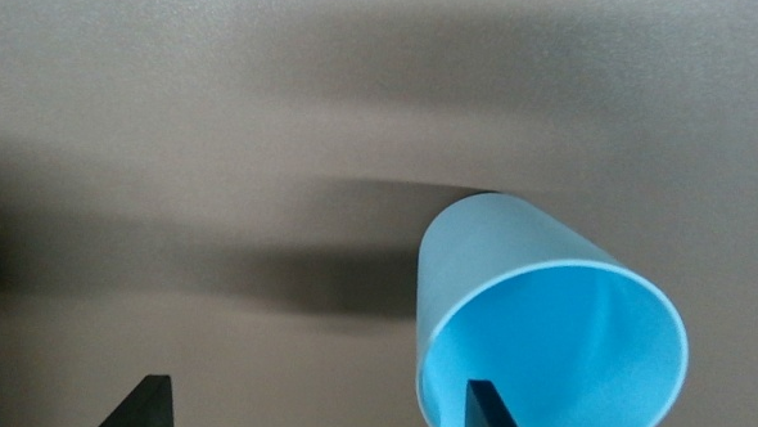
[request] Give me the side offset to the blue cup near column 528, row 309, measured from the fingertips.
[reply] 3.3 in to the right.
[request] In the hand cam, gripper up or down to aim squarely at the blue cup near column 528, row 309?
[reply] Up.
[request] Is the blue cup near column 528, row 309 beyond where the jaws end up after a 4 in advance along their pointing direction?
[reply] No.
